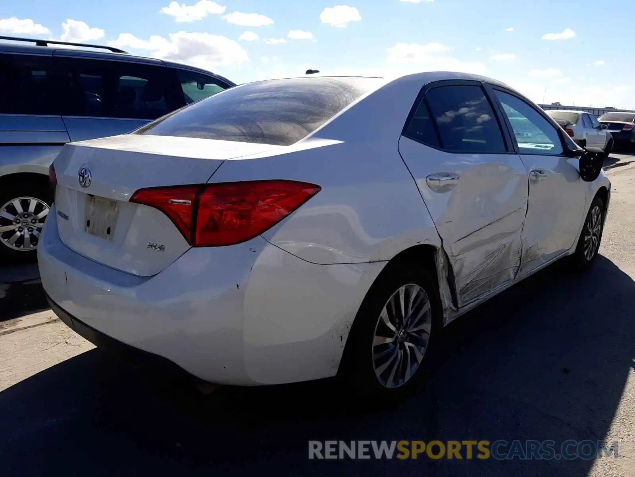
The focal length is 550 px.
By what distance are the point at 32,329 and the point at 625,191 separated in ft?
31.7

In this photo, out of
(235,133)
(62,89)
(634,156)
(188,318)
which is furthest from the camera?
(634,156)

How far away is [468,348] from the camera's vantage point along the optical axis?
11.4 feet

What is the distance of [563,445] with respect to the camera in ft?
8.28

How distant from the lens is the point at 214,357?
2068 mm

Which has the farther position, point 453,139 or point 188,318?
point 453,139

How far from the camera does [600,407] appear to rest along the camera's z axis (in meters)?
2.84

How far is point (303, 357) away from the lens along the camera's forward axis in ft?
7.31

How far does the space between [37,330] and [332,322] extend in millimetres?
2355

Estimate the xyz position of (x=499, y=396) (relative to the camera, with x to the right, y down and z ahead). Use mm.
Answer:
(974, 844, 2920)

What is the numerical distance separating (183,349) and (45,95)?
12.8ft

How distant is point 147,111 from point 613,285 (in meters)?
4.71

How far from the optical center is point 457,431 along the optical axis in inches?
103

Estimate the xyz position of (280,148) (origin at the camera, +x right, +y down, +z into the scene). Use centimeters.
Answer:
(-15, -37, 227)

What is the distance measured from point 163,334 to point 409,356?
51.7 inches

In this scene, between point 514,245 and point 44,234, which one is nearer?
point 44,234

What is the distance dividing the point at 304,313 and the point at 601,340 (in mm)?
2484

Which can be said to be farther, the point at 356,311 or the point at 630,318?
the point at 630,318

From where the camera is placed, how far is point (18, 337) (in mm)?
3492

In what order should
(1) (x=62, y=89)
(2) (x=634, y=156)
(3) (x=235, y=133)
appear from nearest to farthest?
(3) (x=235, y=133) < (1) (x=62, y=89) < (2) (x=634, y=156)

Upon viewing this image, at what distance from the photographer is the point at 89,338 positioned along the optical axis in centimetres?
238

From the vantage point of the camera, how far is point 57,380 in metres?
2.95

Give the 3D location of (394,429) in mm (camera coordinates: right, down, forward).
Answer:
(367, 909, 2605)
